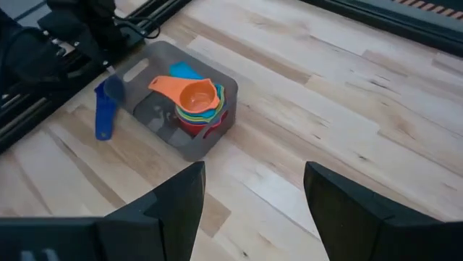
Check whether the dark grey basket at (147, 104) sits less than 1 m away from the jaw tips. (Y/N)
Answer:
Y.
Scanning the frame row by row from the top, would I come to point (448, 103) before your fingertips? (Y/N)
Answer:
Y.
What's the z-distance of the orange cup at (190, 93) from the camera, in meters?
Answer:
0.39 m.
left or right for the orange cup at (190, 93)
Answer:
Left.
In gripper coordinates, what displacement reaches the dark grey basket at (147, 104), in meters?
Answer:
0.18 m left, then 0.06 m down, then 0.35 m forward.
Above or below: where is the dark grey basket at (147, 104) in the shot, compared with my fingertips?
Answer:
Above.
